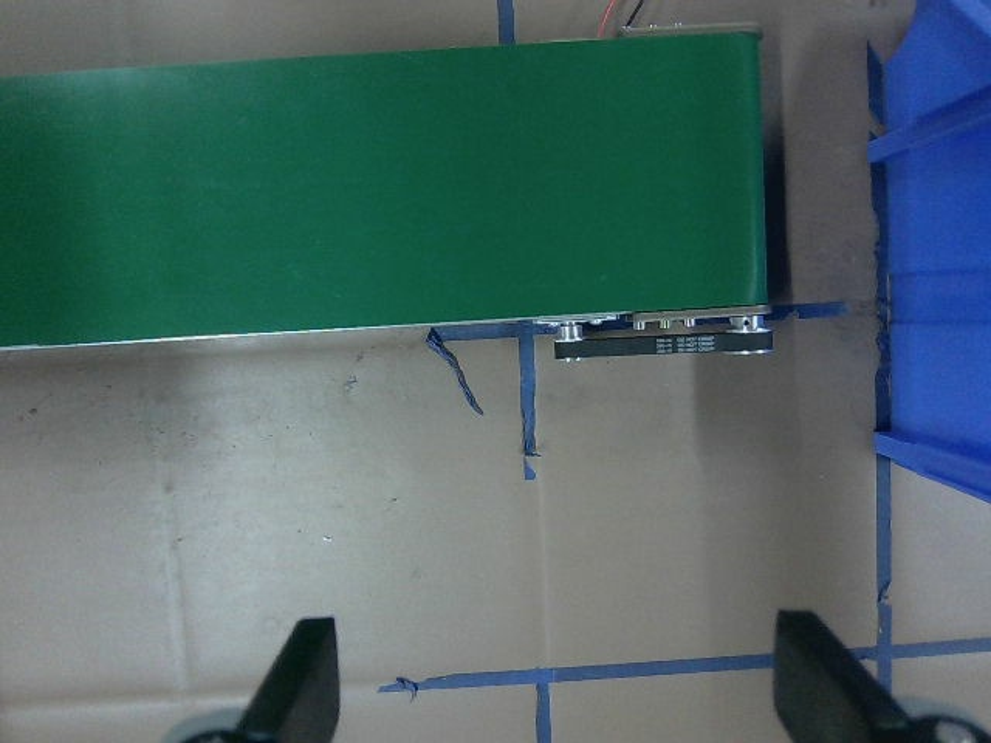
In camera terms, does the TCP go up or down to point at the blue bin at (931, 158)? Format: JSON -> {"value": "up"}
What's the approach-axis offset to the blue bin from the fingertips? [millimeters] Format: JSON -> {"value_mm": 269}
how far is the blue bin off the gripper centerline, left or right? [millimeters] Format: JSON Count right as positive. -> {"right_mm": 235}
